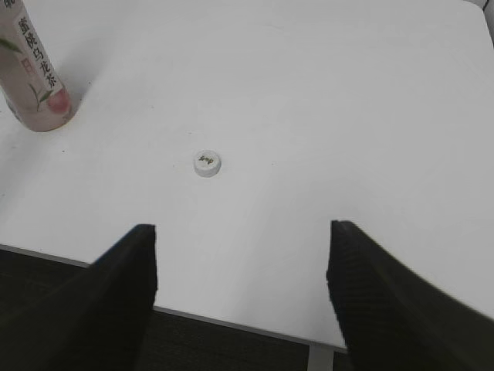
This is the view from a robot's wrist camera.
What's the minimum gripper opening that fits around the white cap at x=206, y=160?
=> About 2.9 centimetres.
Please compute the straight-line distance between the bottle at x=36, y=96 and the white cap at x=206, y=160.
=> About 19.6 centimetres.
